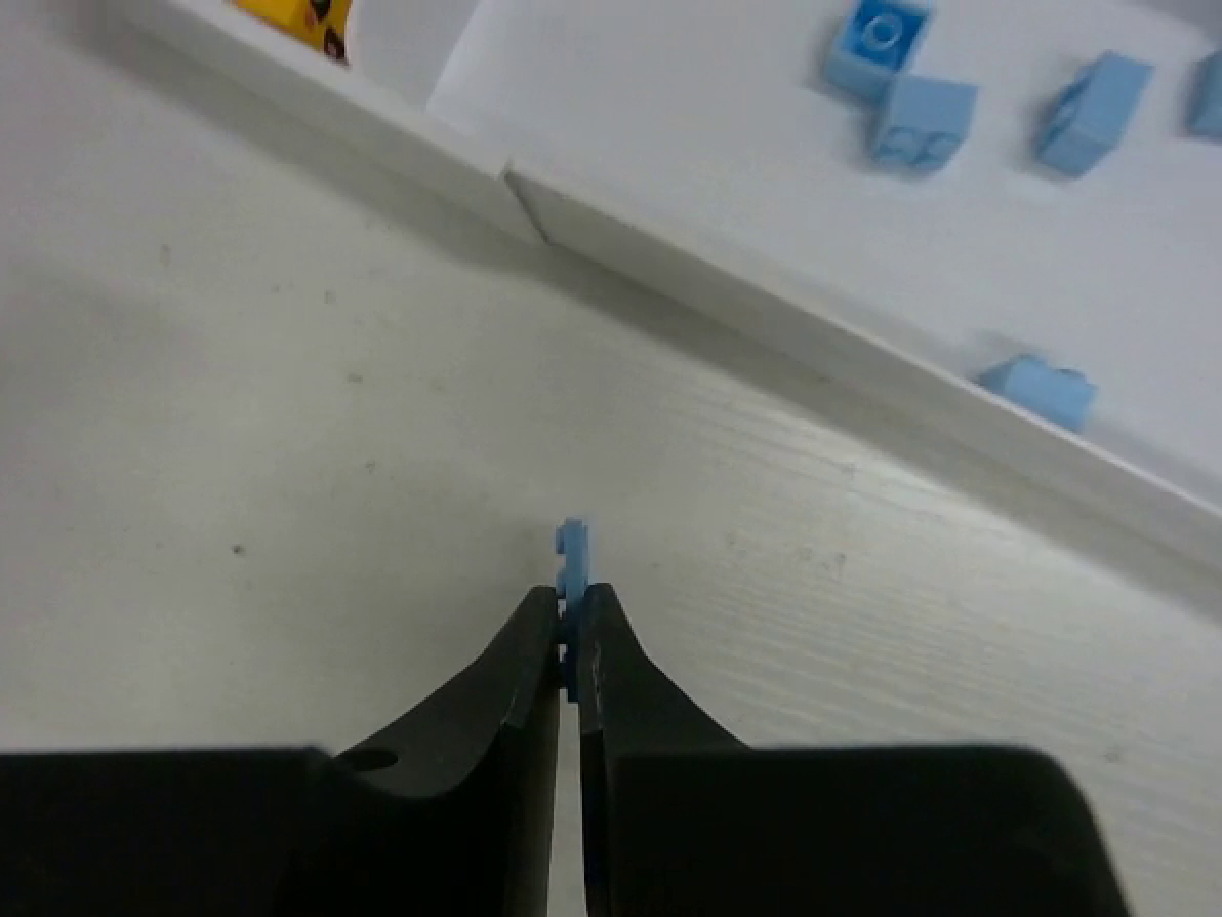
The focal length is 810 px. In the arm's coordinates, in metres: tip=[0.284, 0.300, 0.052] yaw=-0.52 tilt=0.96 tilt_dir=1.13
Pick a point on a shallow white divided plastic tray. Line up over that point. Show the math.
Shallow white divided plastic tray: at (665, 138)
Spot straight below the gripper: (596, 596)
Offset right in the image ≈ 0.018 m
Offset up in the image ≈ 0.100 m
Image right, in the arm's axes = (cos(yaw), sin(yaw)) = (cos(-0.52), sin(-0.52)) = (0.868, -0.497)
Image up, in the arm's axes = (-sin(yaw), cos(yaw)) = (0.497, 0.868)
Move = offset right × image right + offset up × image up = 0.018 × (0.868, -0.497) + 0.100 × (0.497, 0.868) = (0.065, 0.078) m
New position = tip + move = (0.284, 0.300) + (0.065, 0.078) = (0.349, 0.378) m
Length of the move = √(0.065² + 0.078²) = 0.102 m
Already lined up (within 0.02 m)? 0.102 ≥ 0.02, so no
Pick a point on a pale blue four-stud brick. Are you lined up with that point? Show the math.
Pale blue four-stud brick: at (1220, 76)
Spot straight below the gripper: (596, 596)
Offset right in the image ≈ 0.125 m
Offset up in the image ≈ 0.100 m
Image right, in the arm's axes = (cos(yaw), sin(yaw)) = (cos(-0.52), sin(-0.52)) = (0.868, -0.497)
Image up, in the arm's axes = (-sin(yaw), cos(yaw)) = (0.497, 0.868)
Move = offset right × image right + offset up × image up = 0.125 × (0.868, -0.497) + 0.100 × (0.497, 0.868) = (0.158, 0.025) m
New position = tip + move = (0.284, 0.300) + (0.158, 0.025) = (0.442, 0.325) m
Length of the move = √(0.158² + 0.025²) = 0.160 m
Lined up (within 0.02 m)? 0.160 ≥ 0.02, so no
